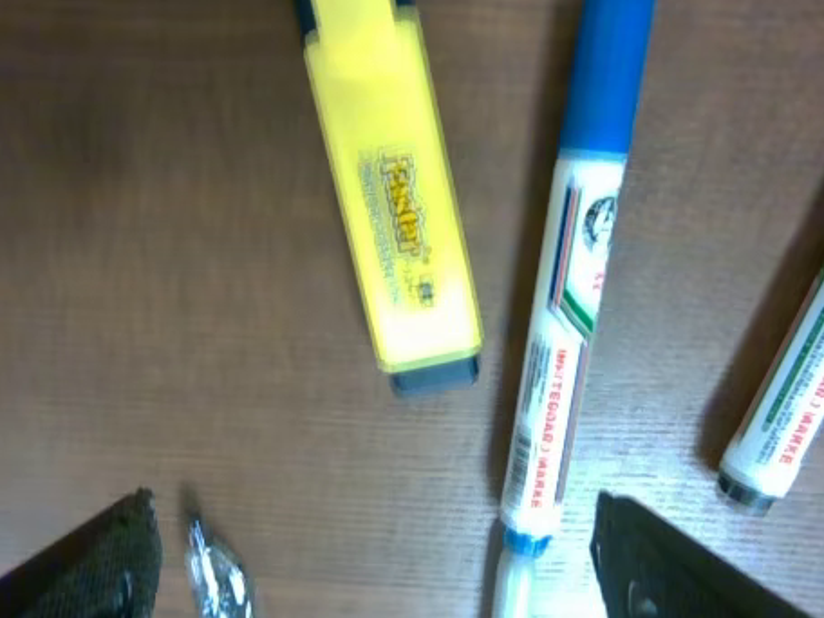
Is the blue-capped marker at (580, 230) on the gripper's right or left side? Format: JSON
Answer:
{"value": "right"}
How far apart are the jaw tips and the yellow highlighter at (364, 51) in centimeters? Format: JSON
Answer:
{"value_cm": 9.2}
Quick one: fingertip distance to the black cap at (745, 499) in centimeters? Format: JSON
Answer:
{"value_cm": 10.9}
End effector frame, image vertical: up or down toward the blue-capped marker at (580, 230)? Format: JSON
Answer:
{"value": "up"}
